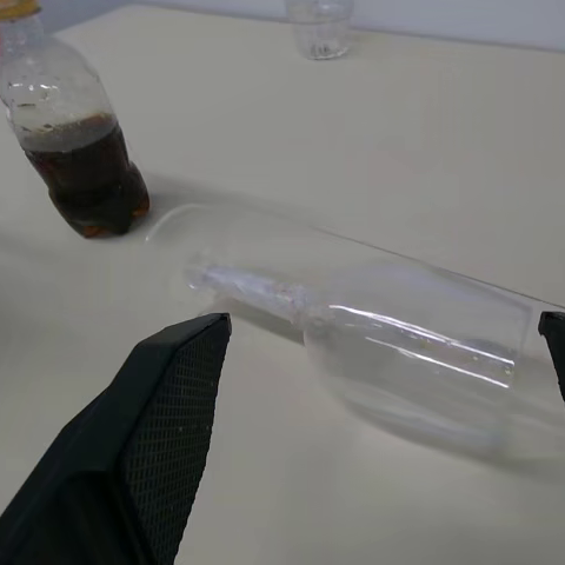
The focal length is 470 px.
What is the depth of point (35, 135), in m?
0.282
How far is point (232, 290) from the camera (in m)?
0.251
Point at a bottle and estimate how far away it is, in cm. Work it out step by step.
Position in the image: (60, 117)
Endpoints: (14, 131), (105, 92)
Span in the image = sqrt((105 - 14)**2 + (131 - 92)**2) = 99 px
Real span ~ 5.9 cm
Depth = focal length * real span / span in the image = 470 * 5.9 / 99 = 28.0 cm
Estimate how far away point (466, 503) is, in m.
0.191
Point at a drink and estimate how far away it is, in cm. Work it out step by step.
Position in the image: (98, 188)
Endpoints: (65, 124), (114, 233)
Span in the image = sqrt((114 - 65)**2 + (233 - 124)**2) = 120 px
Real span ~ 8.0 cm
Depth = focal length * real span / span in the image = 470 * 8.0 / 120 = 31.3 cm
